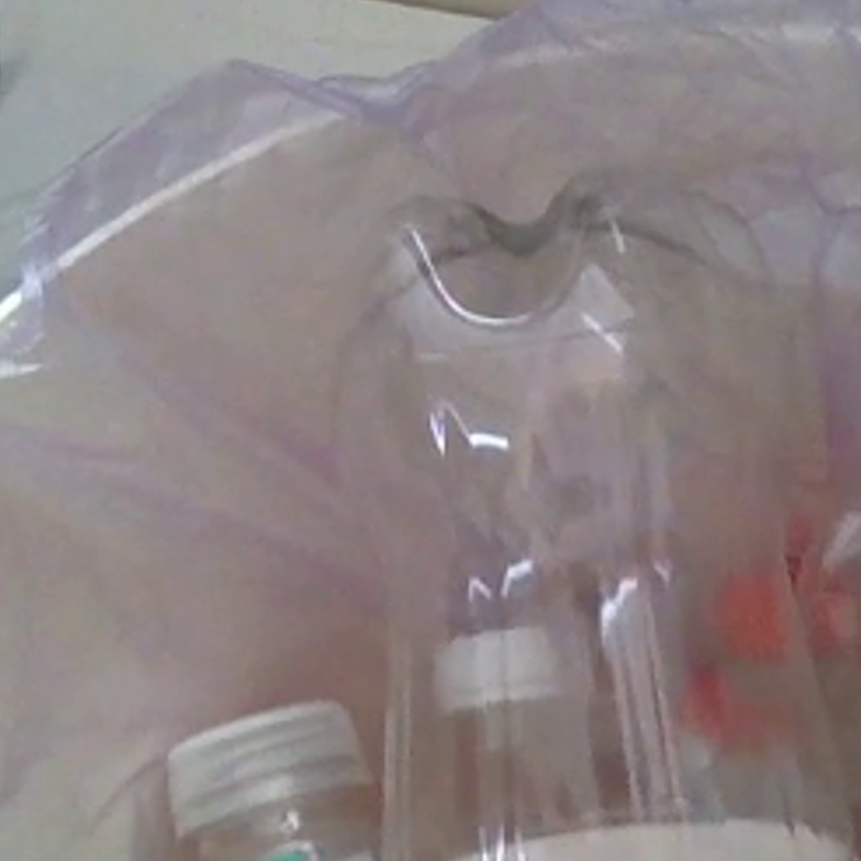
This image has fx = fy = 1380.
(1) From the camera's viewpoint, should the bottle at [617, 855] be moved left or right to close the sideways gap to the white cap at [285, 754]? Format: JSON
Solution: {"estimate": "left"}
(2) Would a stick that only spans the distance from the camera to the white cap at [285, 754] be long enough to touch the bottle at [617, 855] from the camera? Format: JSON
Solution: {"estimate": "yes"}
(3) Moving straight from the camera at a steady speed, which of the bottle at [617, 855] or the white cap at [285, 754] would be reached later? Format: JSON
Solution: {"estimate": "the white cap"}
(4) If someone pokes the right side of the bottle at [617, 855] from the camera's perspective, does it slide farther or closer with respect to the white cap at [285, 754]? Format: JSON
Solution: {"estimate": "closer"}
